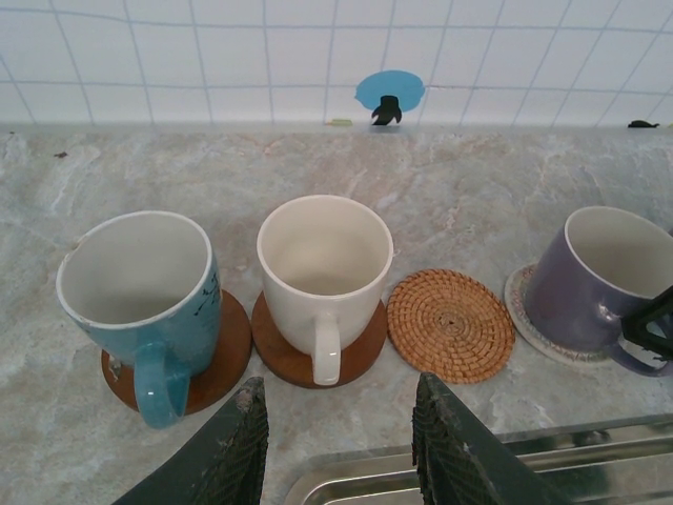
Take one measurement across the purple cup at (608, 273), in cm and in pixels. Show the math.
Real size ≈ 11.1 cm
Edge pixels: (582, 350), (629, 212)
Size in pixels = √((629 − 582)² + (350 − 212)²) = 146 px
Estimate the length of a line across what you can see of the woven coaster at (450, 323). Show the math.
Real size ≈ 10.6 cm
Edge pixels: (389, 301), (511, 351)
Size in pixels = √((511 − 389)² + (351 − 301)²) = 132 px
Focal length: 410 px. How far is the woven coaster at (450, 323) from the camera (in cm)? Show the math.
Depth = focal length × real size / size in pixels = 410 × 10.6 / 132 = 32.9 cm
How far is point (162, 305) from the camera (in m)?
0.299
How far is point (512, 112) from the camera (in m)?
0.574
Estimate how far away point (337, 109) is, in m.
0.549
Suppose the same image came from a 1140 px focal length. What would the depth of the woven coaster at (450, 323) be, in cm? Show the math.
Depth = focal length × real size / size in pixels = 1140 × 10.6 / 132 = 91.5 cm
